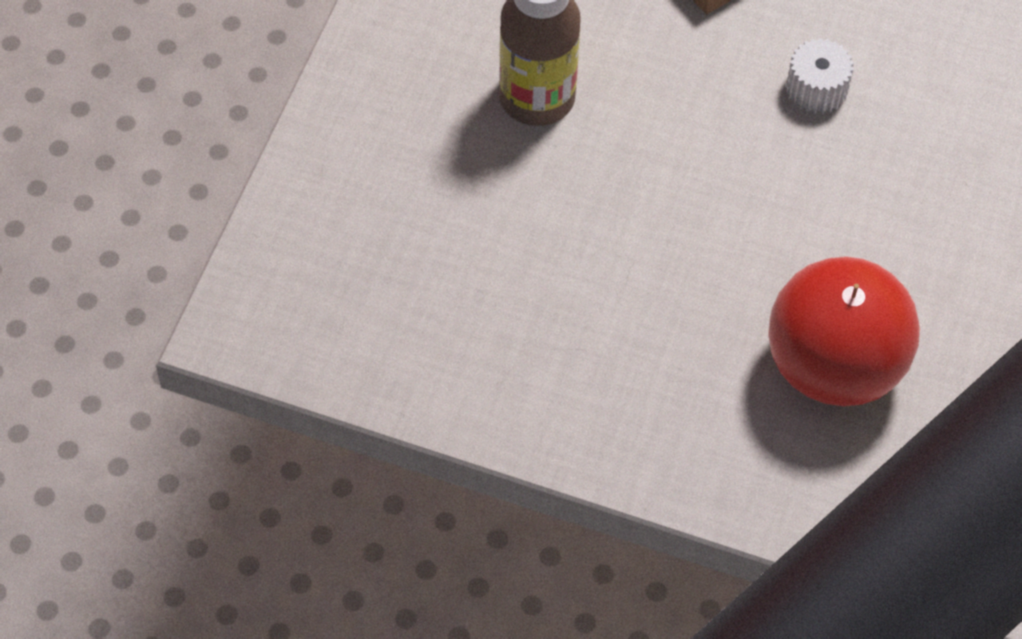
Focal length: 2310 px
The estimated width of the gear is 3 cm.
